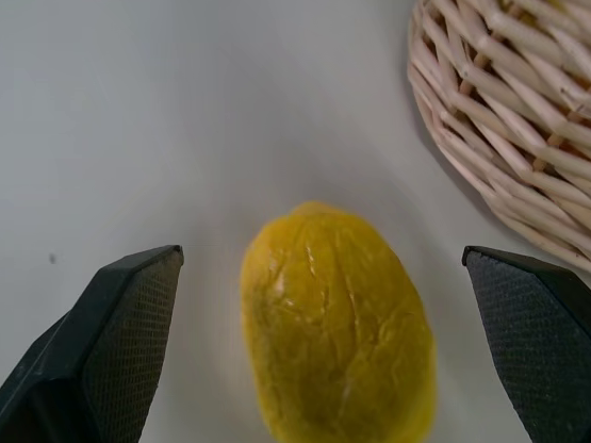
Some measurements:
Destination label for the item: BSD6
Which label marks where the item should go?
The item should go to the place labelled BSD6.
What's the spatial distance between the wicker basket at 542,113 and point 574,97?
1.0 centimeters
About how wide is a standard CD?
About 12 cm
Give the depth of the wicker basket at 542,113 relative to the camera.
12.2 centimeters
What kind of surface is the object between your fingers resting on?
It is resting on a plain, pale surface.
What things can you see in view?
A yellow wrinkled fruit-like object, a woven basket, gripper fingers
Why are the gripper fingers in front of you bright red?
They're black, not red.
